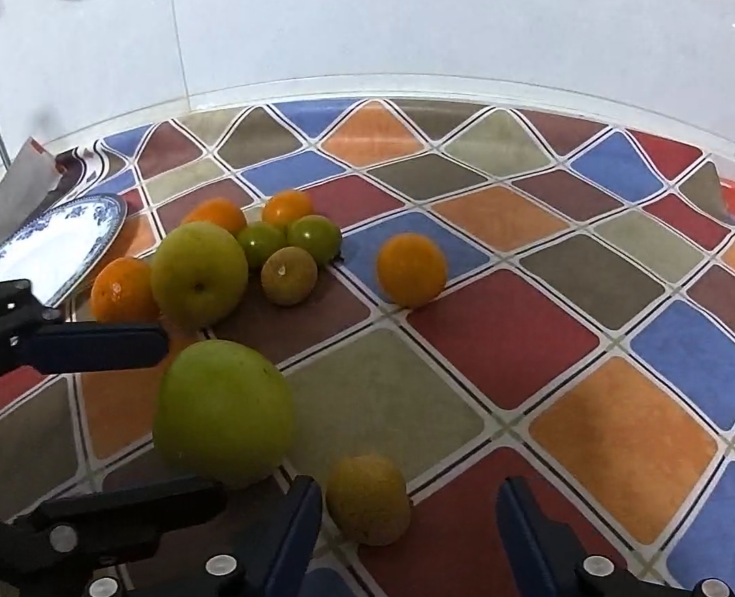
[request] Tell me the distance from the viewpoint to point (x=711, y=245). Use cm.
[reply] The depth is 24.4 centimetres.
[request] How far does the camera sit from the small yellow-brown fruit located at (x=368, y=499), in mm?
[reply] Close to 110 millimetres.
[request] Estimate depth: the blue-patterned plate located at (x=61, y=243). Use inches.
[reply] Its depth is about 11.6 inches.
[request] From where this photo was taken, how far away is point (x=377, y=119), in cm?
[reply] Close to 35.1 centimetres.
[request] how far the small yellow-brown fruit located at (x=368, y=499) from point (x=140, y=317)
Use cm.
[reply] Just about 14.4 centimetres.
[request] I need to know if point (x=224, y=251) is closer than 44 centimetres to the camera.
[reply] Yes
